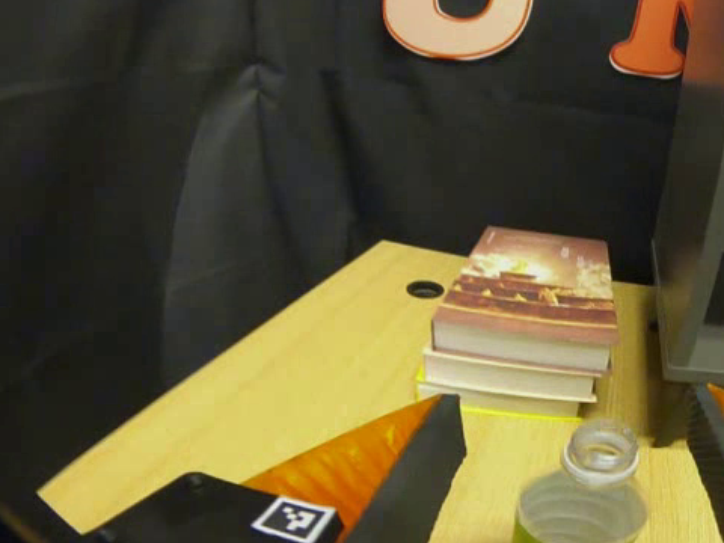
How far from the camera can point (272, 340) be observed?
61.2 centimetres

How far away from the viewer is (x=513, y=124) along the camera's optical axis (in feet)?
2.309

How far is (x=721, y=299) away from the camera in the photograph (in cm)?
36.8

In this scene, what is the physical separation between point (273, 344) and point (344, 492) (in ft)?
1.660

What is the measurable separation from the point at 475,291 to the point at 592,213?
1.190ft

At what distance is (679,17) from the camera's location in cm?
48.0

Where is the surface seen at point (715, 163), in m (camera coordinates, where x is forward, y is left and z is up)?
(0.249, -0.232, 0.077)

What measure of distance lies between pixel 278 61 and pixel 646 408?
0.857 m

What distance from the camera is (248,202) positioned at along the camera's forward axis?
0.898 m

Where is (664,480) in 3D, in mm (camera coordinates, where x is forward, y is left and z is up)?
(347, -242, -237)

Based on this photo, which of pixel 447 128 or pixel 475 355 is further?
pixel 447 128

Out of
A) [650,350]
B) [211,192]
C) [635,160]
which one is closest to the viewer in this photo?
[650,350]

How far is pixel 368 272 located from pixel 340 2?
55.5 centimetres

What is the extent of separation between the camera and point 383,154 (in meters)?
0.866

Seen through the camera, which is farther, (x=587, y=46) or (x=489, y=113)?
(x=489, y=113)

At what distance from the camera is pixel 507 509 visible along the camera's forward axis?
0.359 metres

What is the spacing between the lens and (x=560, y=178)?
27.74 inches
